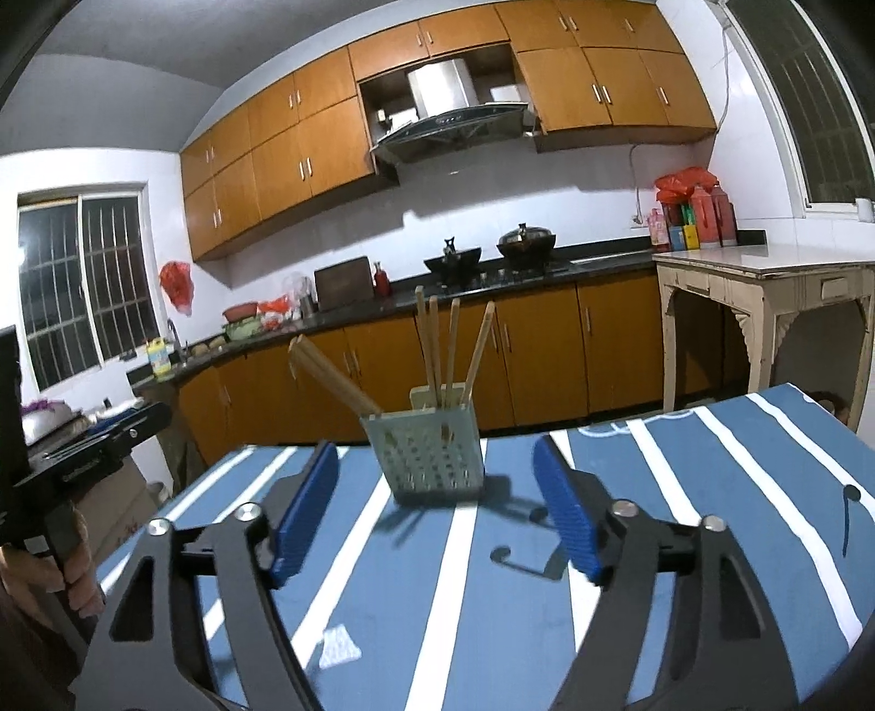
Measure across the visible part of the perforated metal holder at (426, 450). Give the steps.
True size ≈ 15.9 cm
Opposite edges: (413, 388), (434, 505)
Apparent size = sqrt((434 - 413)^2 + (505 - 388)^2) = 119 px
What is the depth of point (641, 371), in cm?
142.7
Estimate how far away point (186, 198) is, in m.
1.882
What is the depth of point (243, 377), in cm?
184.1
